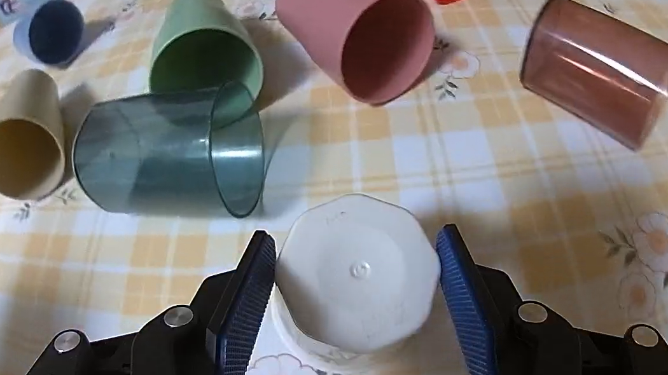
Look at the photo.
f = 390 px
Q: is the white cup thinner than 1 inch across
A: no
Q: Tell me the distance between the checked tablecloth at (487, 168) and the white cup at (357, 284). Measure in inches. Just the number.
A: 5
